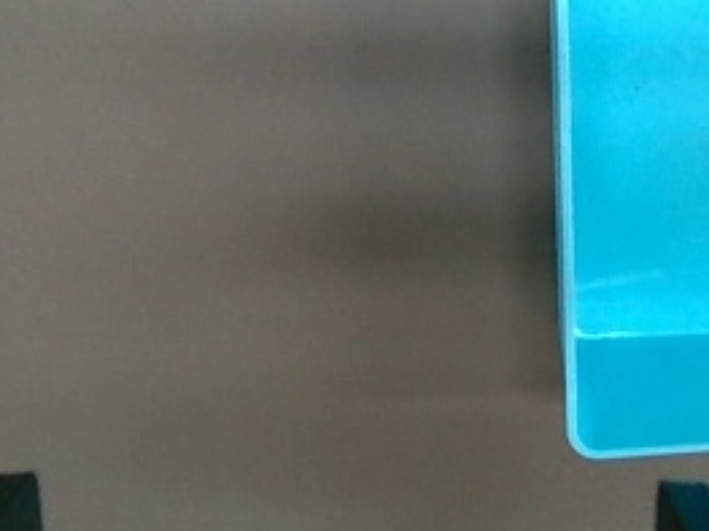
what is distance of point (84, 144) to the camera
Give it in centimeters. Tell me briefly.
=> 53.9 centimetres or so.
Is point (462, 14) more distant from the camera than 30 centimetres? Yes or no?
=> Yes
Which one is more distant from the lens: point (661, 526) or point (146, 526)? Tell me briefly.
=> Point (146, 526), it's more distant.
